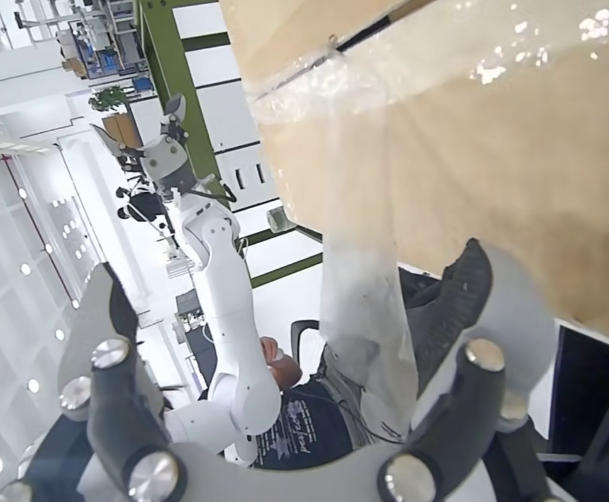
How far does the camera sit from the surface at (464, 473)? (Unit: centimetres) around 6.2 centimetres
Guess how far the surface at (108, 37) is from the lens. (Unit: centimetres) around 432.3 centimetres
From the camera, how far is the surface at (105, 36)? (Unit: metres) around 4.295 metres
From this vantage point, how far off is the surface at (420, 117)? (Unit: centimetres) around 14.1 centimetres
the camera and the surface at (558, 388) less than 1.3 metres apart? yes
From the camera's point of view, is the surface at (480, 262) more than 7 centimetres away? yes
